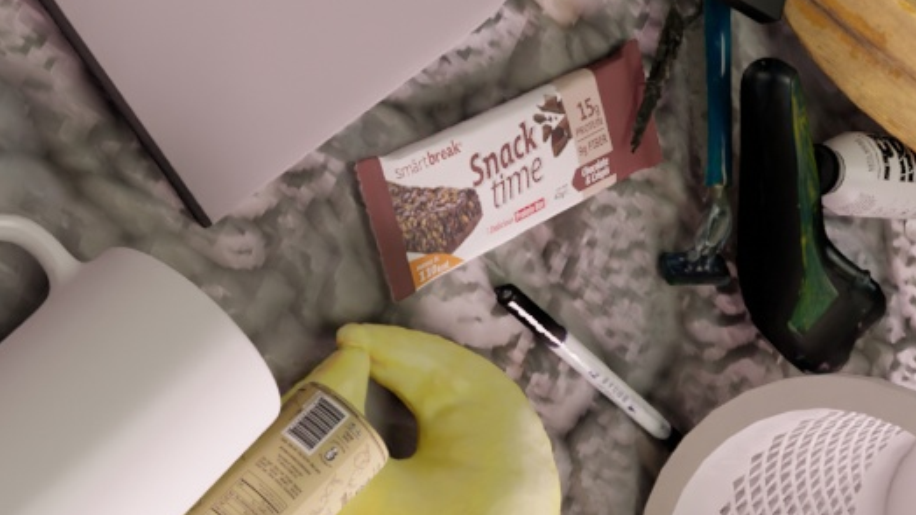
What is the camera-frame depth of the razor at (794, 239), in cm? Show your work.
Opposite edges: (739, 79), (850, 356)
Actual span parallel to the image plane ~ 13.5 cm
Apparent span = sqrt((850 - 739)**2 + (356 - 79)**2) = 298 px
Focal length ~ 1610 px
Distance from the camera = focal length * actual span / apparent span = 1610 * 13.5 / 298 = 72.9 cm
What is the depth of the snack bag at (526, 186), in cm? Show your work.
Opposite edges: (376, 245), (653, 122)
Actual span parallel to the image plane ~ 12.0 cm
Apparent span = sqrt((653 - 376)**2 + (245 - 122)**2) = 303 px
Distance from the camera = focal length * actual span / apparent span = 1610 * 12.0 / 303 = 63.8 cm
